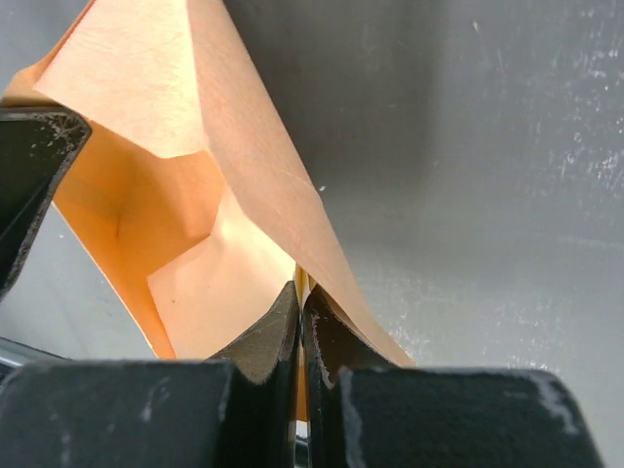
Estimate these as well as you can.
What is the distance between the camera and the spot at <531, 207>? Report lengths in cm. Roughly 13.8cm
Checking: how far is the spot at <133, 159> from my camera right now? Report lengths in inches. Roughly 7.2in
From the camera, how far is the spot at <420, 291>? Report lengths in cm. Roughly 17.3cm
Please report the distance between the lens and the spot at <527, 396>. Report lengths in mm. Roughly 32mm
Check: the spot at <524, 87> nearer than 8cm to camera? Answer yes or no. No
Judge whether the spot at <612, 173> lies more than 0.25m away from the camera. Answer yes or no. No
